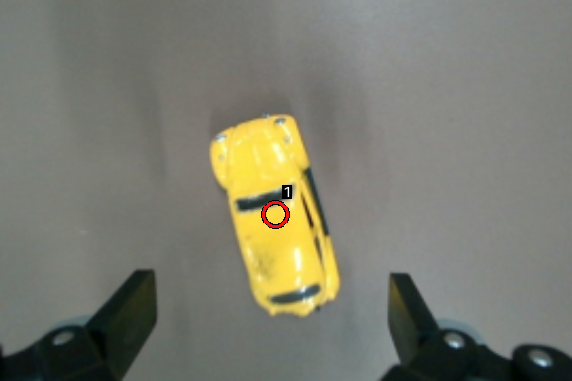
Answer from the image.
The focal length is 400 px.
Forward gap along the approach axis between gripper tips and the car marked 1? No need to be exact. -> 1 in
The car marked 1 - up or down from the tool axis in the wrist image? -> up
